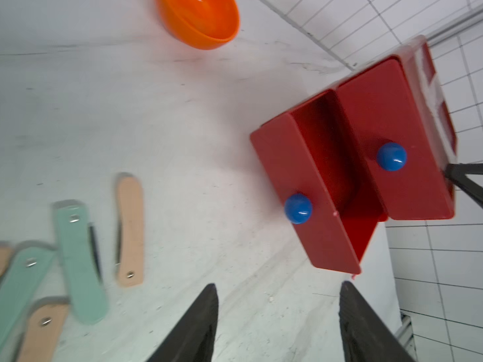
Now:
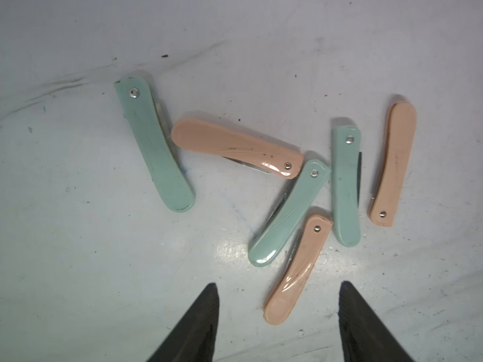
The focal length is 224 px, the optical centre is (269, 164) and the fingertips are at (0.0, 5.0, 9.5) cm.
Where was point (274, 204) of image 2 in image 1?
out of view
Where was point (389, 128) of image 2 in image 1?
[119, 200]
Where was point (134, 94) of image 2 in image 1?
out of view
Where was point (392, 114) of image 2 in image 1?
[119, 188]
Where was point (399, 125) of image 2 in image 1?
[127, 195]
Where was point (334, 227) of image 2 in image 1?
[72, 310]
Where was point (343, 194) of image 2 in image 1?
[77, 271]
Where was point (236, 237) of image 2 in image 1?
out of view
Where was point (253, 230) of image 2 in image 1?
out of view
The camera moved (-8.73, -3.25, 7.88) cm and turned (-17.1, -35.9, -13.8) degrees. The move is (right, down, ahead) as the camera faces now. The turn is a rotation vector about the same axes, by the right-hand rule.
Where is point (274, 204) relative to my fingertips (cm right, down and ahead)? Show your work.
In image 1: out of view, so can't triangulate
Estimated depth ≈ 19.0 cm
Right of the camera ≈ 0.5 cm
Down from the camera ≈ 3.1 cm
From the fingertips = (right, down, depth) - fingertips = (0.5, 3.1, 19.0) - (0.0, 5.0, 9.5) = (0.5, -1.9, 9.5) cm
Between the fingers? no
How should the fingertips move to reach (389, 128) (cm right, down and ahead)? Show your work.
In image 1: (119, 200)
Lens distortion: small
Corrected for the turn = (119, 200) rotated by (17.1, 35.9, 13.8) degrees = (280, 115)
Parallax in x = 280 - 389 = -109 px
Pixels from centre = 280 - 269 = 11 px
Depth = (focal length · move right - pixels from centre · move ahead) / parallax = (224 · (-8.73) - 11 · 7.88) / (-109) = (-1955.52 - 86.68) / (-109) = -2042.2 / (-109) = 18.7 cm
Right of the camera ≈ 10.0 cm
Down from the camera ≈ -2.8 cm
From the fingertips = (right, down, depth) - fingertips = (10.0, -2.8, 18.7) - (0.0, 5.0, 9.5) = (10.0, -7.8, 9.2) cm
Between the fingers? no
